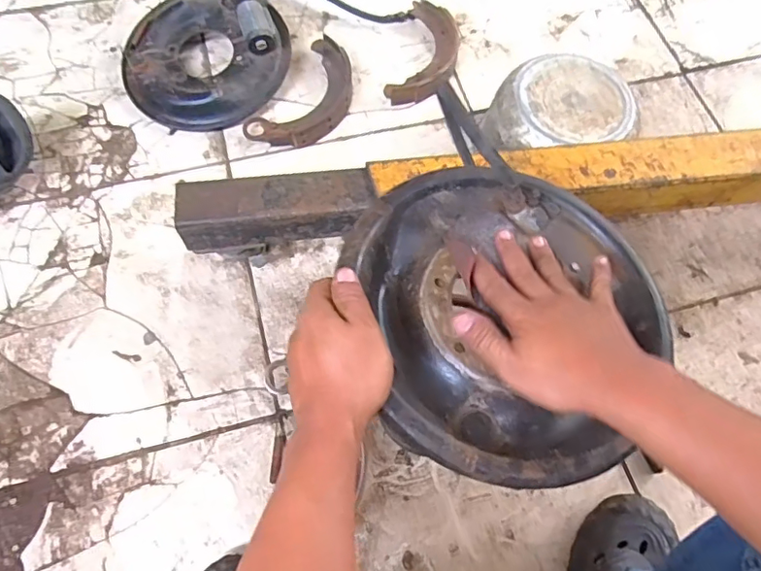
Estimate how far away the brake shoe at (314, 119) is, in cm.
90.2
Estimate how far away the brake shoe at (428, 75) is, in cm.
95.1
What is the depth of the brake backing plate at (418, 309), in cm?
43.6
